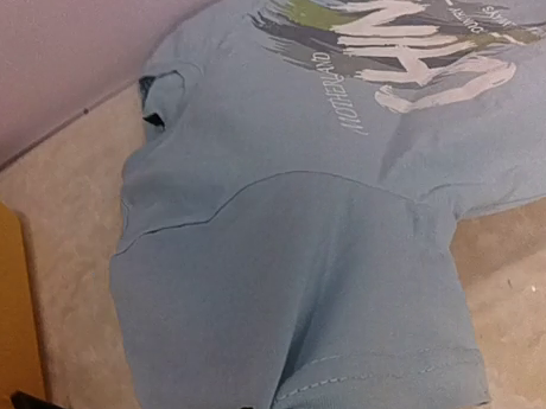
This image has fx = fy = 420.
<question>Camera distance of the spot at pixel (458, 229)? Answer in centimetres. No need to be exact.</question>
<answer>roughly 30 centimetres</answer>
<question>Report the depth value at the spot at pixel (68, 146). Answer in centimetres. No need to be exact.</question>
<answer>roughly 48 centimetres</answer>
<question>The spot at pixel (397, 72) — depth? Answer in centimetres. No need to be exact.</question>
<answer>roughly 35 centimetres</answer>
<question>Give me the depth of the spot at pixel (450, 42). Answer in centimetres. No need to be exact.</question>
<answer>roughly 35 centimetres</answer>
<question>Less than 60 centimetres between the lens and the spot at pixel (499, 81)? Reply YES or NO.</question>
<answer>YES</answer>
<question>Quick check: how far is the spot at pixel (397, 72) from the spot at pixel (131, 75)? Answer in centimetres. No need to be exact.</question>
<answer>roughly 34 centimetres</answer>
